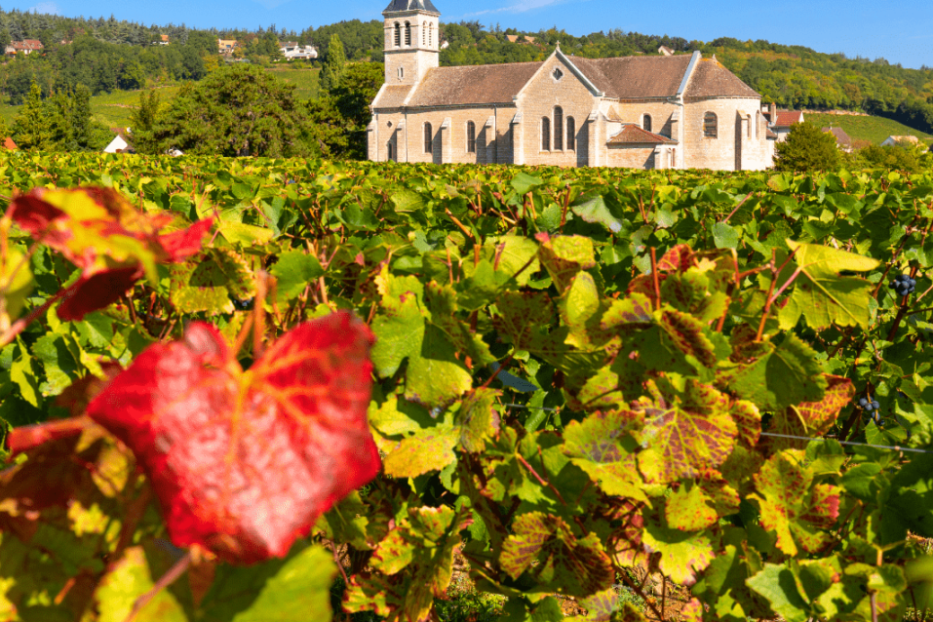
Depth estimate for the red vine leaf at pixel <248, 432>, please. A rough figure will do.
43cm
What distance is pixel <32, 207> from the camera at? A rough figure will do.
44cm
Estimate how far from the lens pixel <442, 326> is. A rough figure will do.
46cm
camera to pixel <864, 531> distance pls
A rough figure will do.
46cm
